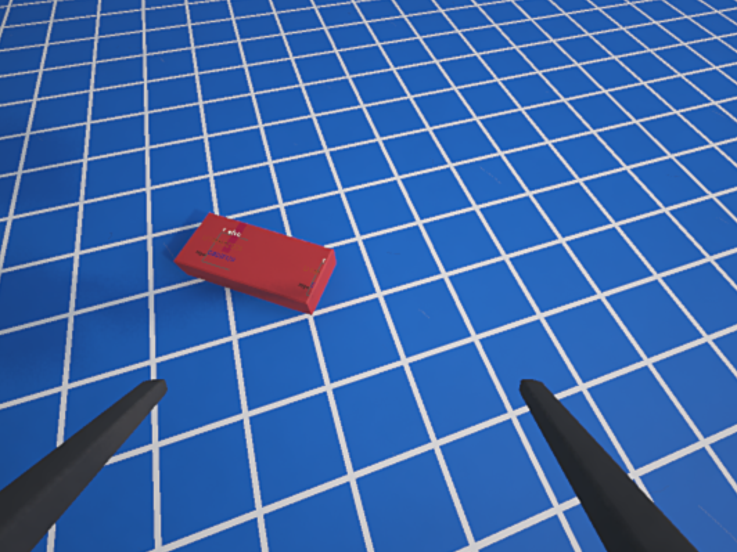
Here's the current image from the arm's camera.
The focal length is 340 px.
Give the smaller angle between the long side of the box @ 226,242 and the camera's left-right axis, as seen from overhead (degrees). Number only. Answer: 19
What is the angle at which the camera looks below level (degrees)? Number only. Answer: 62
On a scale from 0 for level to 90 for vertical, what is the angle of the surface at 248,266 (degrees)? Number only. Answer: 0
